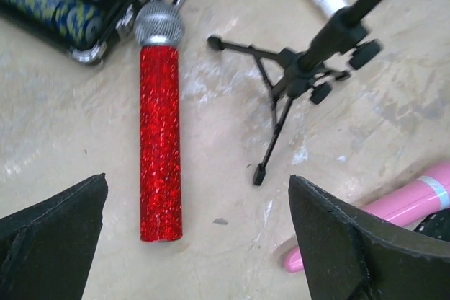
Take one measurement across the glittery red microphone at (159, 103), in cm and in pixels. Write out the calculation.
Real size ≈ 22.5 cm
Edges: (159, 1), (159, 240)
Apparent size = 240 - 1 = 239 px
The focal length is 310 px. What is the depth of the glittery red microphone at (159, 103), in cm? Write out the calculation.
Distance from the camera = focal length * real size / apparent size = 310 * 22.5 / 239 = 29.2 cm
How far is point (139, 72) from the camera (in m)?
0.334
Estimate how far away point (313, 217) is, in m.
0.113
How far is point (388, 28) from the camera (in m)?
0.382
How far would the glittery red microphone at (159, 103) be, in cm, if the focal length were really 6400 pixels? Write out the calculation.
Distance from the camera = focal length * real size / apparent size = 6400 * 22.5 / 239 = 602.5 cm
